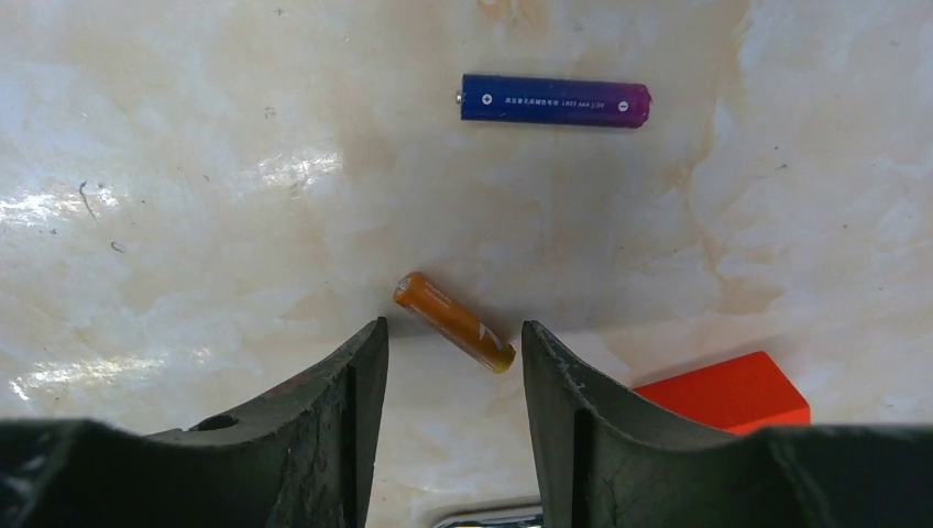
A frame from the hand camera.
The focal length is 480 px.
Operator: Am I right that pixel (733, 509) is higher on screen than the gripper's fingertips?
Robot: No
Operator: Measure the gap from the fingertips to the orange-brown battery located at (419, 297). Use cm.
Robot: About 2 centimetres
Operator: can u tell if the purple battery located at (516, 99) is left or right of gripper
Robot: Right
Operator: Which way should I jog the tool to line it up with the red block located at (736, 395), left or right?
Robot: Right
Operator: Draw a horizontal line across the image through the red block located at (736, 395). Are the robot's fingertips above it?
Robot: Yes
